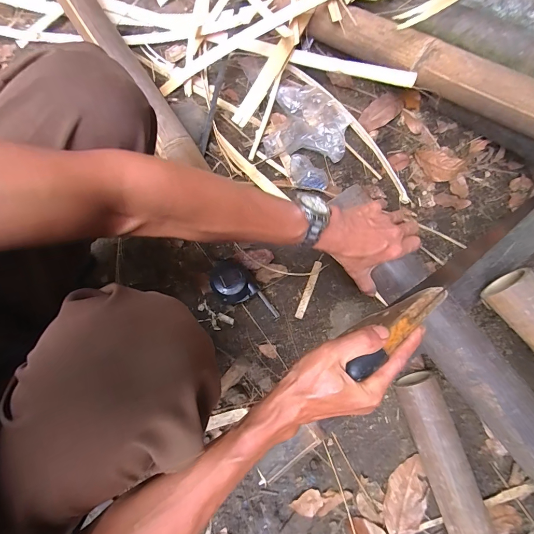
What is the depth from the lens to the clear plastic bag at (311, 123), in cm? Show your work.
Edge pixels: (262, 142), (346, 142)
Real size parallel to the image plane: about 17.9 cm
Apparent size = 346 - 262 = 84 px
Focal length: about 330 px
Depth = focal length * real size / apparent size = 330 * 17.9 / 84 = 70.3 cm
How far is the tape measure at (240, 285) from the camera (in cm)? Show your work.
Edge pixels: (218, 260), (276, 318)
Real size parallel to the image plane: about 14.4 cm
Apparent size = sqrt((276 - 218)^2 + (318 - 260)^2) = 82 px
Depth = focal length * real size / apparent size = 330 * 14.4 / 82 = 58.0 cm
